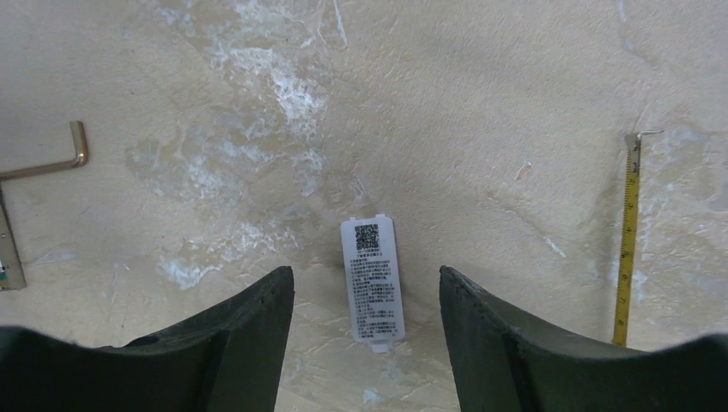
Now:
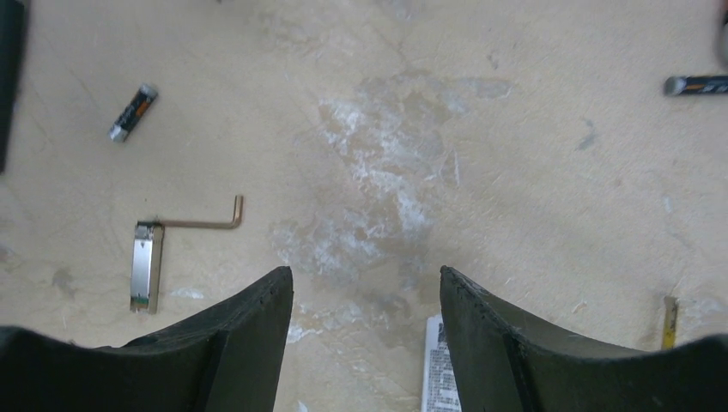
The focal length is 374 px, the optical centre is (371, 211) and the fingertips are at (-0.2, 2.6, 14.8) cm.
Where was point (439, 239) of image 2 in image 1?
[336, 123]
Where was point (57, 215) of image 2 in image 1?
out of view
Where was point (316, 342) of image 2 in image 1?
[219, 279]
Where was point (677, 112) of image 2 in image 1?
out of view
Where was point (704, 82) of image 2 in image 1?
out of view
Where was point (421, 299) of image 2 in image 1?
[327, 202]
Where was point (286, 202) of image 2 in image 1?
[137, 116]
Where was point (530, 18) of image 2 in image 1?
out of view
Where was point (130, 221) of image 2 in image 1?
out of view
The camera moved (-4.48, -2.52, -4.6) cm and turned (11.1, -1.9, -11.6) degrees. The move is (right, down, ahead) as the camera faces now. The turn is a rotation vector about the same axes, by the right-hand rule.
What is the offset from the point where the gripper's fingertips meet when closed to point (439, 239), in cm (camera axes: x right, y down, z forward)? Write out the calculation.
Match in image 1: (336, 123)
Lens distortion: small
With the camera's turn undone = (336, 123) rotated by (-11.1, 1.9, 11.6) degrees = (360, 193)
Parallax in x = 360 - 439 = -79 px
Pixels from centre = 360 - 371 = -11 px
Depth = (focal length * move right - pixels from centre * move ahead) / parallax = (374 * (-4.48) - (-11) * (-4.6)) / (-79) = (-1675.52 - 50.6) / (-79) = -1726.12 / (-79) = 21.8 cm
Right of the camera = (x - centre x) * depth / focal length = (439 - 371) * 21.8 / 374 = 4.0 cm
Down from the camera = (y - centre y) * depth / focal length = (239 - 211) * 21.8 / 374 = 1.6 cm
From the fingertips = (right, down, depth) - fingertips = (4.0, 1.6, 21.8) - (-0.2, 2.6, 14.8) = (4.2, -1.0, 7.0) cm
If I closed now, would that point be between the fingertips? no
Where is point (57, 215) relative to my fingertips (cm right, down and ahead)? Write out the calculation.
Match in image 1: out of view, so can't triangulate
Estimated depth ≈ 25.5 cm
Right of the camera ≈ -21.7 cm
Down from the camera ≈ 0.3 cm
From the fingertips = (right, down, depth) - fingertips = (-21.7, 0.3, 25.5) - (-0.2, 2.6, 14.8) = (-21.5, -2.3, 10.7) cm
If I closed now, would that point be between the fingertips? no
